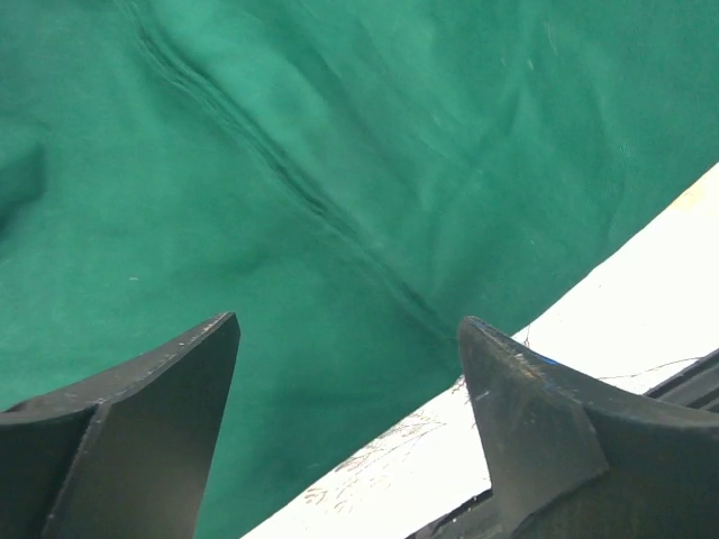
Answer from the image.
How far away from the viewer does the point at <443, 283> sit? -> approximately 180 millimeters
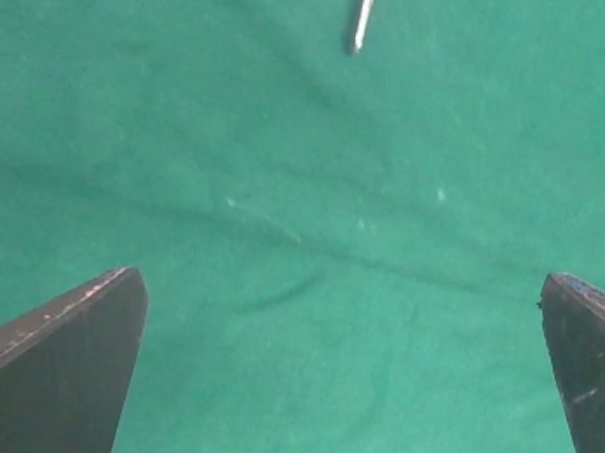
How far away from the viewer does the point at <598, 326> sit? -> approximately 115 millimeters
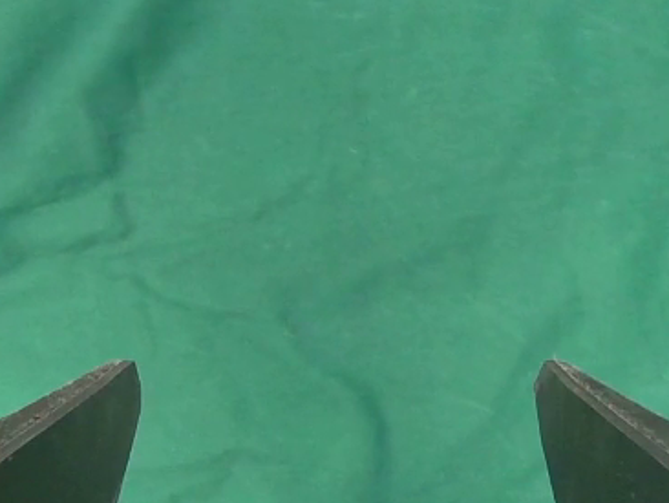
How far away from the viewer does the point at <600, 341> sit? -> approximately 277 millimeters
